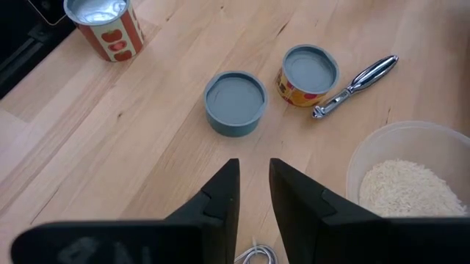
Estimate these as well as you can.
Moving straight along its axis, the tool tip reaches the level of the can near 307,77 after 169 mm.
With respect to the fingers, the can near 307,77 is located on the right.
